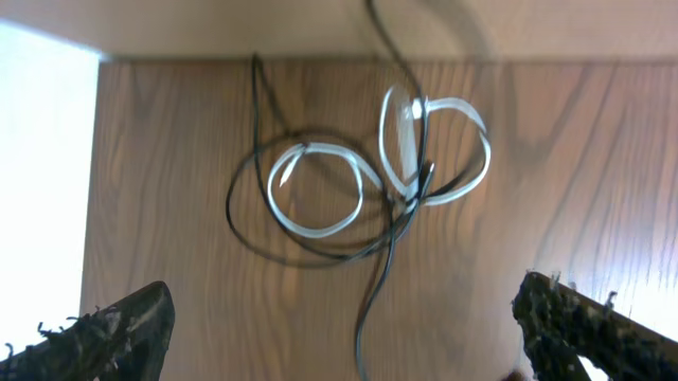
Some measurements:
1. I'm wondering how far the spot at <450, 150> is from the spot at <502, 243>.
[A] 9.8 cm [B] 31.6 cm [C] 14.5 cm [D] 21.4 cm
[A] 9.8 cm
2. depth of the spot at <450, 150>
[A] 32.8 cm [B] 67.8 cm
[A] 32.8 cm
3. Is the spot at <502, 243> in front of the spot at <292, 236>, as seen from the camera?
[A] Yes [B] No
[A] Yes
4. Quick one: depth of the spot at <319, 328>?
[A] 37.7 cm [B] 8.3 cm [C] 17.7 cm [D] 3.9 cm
[A] 37.7 cm
